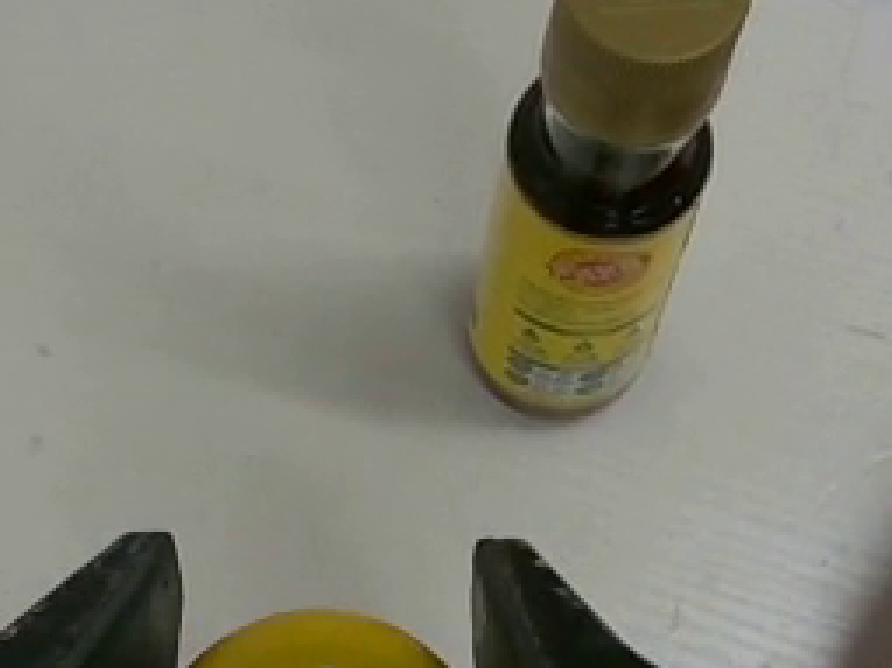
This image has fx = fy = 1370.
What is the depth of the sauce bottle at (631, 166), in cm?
23.7
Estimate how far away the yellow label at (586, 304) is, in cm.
27.9
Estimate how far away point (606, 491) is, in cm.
33.0
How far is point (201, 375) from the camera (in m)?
0.342
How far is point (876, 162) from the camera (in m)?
0.353
